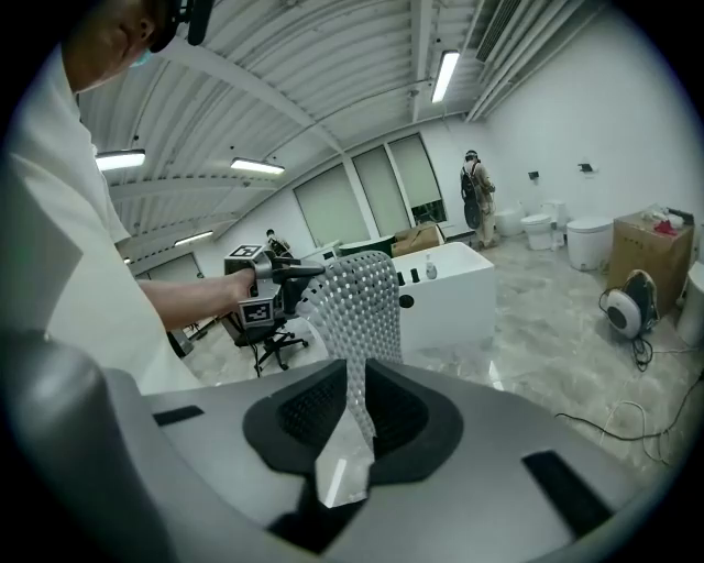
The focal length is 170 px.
* **depth to the point at (429, 198):** 3.37 m
* **depth reading for the person at pixel (476, 188):** 2.01 m
* **more distant: the point at (464, 327) or the mat at pixel (358, 304):** the point at (464, 327)
* **the point at (319, 241) depth from viewpoint:** 4.45 m
* **the point at (413, 143) depth (from camera):** 2.95 m
* **the point at (356, 233) vs the point at (483, 339) closest:** the point at (483, 339)
* **the point at (213, 227) camera depth:** 4.27 m
